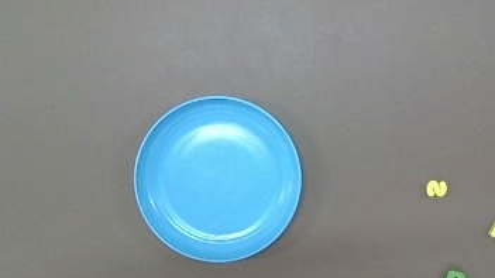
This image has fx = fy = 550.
In the real world, how wide is the blue plate? I need it in cm.

Approx. 19.9 cm

what depth is the blue plate at
I need it in cm.

Approx. 66.6 cm

